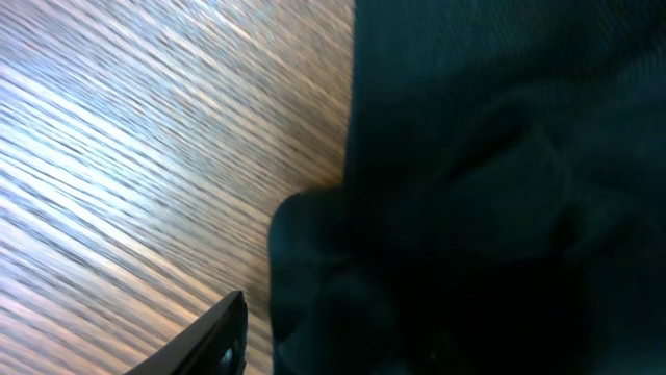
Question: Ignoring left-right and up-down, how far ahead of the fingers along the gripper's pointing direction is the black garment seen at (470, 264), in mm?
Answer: Approx. 6 mm

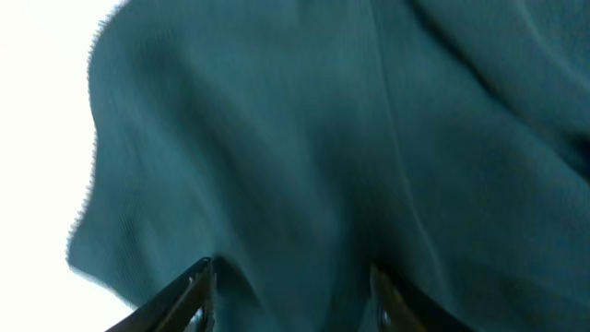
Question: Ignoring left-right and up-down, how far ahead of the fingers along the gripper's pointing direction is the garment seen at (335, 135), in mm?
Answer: Approx. 20 mm

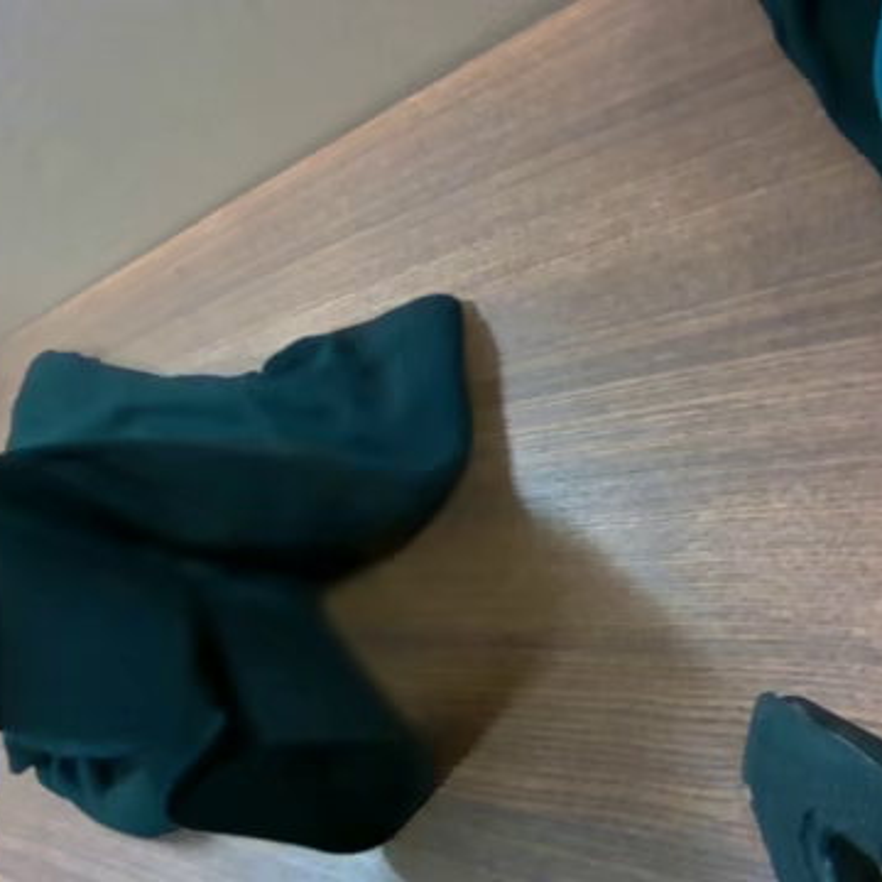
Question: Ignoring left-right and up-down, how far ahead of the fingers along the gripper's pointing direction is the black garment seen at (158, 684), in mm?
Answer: Approx. 111 mm

